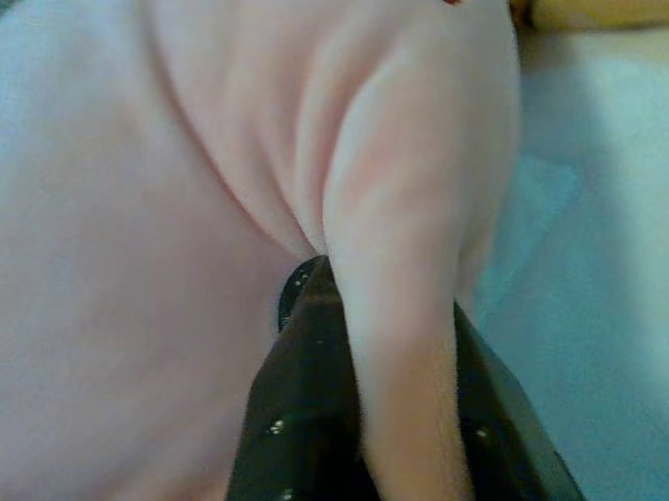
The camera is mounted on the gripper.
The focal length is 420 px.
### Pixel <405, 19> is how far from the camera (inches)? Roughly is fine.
3in.

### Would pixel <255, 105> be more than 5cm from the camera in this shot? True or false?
True.

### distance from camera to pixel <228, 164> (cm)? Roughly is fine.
10cm.

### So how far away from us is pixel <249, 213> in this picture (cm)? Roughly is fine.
10cm.

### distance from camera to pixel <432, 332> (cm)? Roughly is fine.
6cm.

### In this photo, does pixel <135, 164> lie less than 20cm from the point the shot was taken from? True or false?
True.

